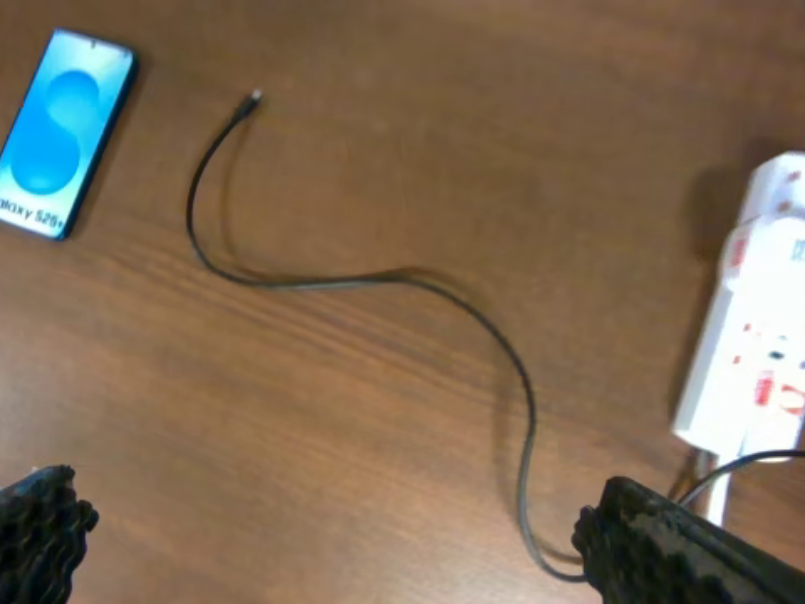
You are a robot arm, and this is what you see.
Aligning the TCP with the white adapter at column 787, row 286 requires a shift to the right.
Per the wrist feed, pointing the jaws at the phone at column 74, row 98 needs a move up.
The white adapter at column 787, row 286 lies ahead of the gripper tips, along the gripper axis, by 9 inches.
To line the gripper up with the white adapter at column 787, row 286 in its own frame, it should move 11 inches right and 2 inches down.
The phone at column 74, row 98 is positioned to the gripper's left.
